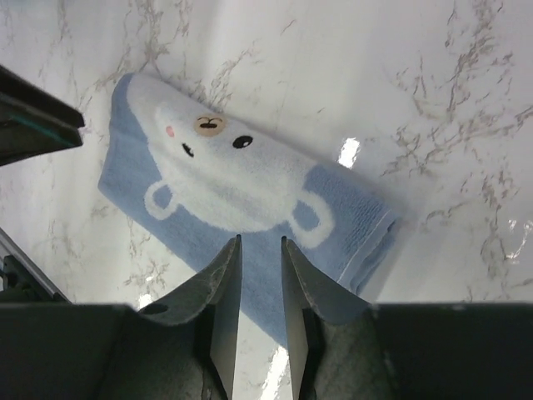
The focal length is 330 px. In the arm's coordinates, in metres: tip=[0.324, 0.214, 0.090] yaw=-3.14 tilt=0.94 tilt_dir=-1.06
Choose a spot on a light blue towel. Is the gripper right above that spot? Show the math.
Light blue towel: pixel (196, 177)
Spot straight below the gripper: (312, 228)
Offset right in the picture: about -0.101 m
Offset up in the picture: about 0.031 m
Picture right, in the arm's axes = (cos(yaw), sin(yaw)) = (cos(-3.14), sin(-3.14)) = (-1.000, -0.002)
Picture up, in the arm's axes = (-sin(yaw), cos(yaw)) = (0.002, -1.000)
Move = offset right * picture right + offset up * picture up = -0.101 * (-1.000, -0.002) + 0.031 * (0.002, -1.000) = (0.101, -0.031) m
Target = tip + move = (0.324, 0.214) + (0.101, -0.031) = (0.425, 0.183) m
Distance to move = sqrt(0.101^2 + (-0.031)^2) = 0.106 m
Lined up (within 0.02 m)? 0.106 >= 0.02, so no
